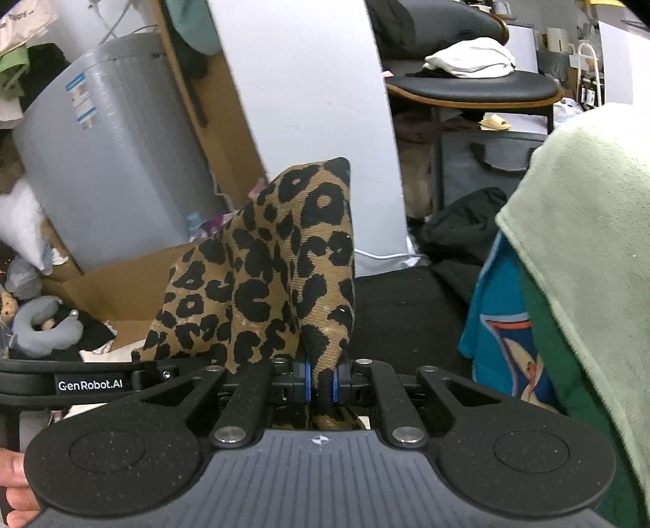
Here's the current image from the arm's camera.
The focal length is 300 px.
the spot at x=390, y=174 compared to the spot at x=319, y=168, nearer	the spot at x=319, y=168
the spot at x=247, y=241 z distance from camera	172 mm
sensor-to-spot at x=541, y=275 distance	210 mm
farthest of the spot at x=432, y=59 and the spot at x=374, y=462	the spot at x=432, y=59
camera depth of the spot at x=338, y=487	43 mm
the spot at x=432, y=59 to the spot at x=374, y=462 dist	888 mm
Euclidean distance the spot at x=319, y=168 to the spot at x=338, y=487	131 mm
